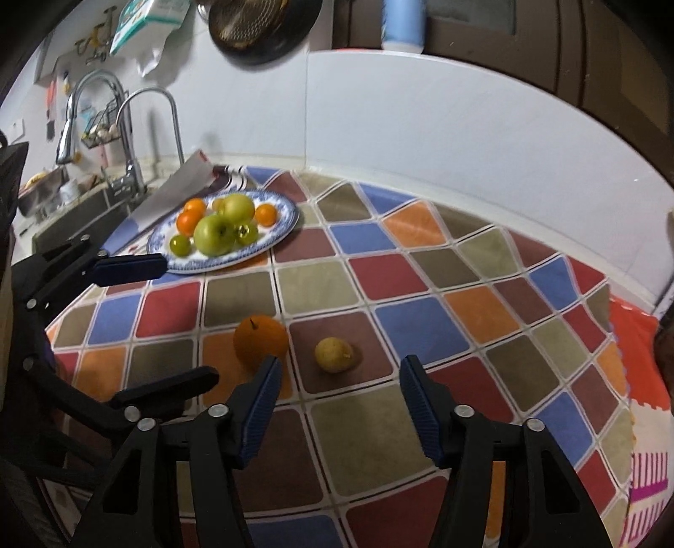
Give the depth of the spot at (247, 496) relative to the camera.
Maybe 115 mm.
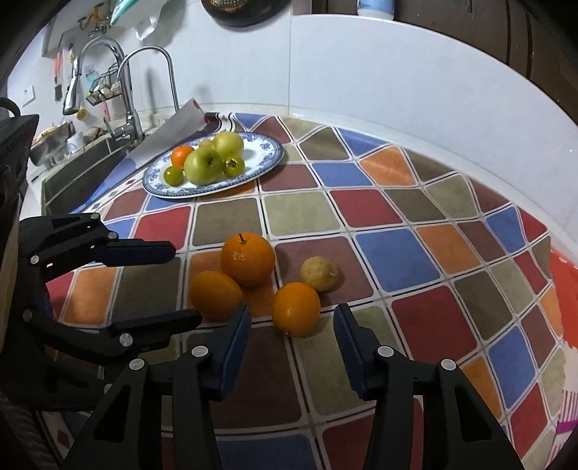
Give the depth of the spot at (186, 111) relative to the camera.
Maybe 372 mm.
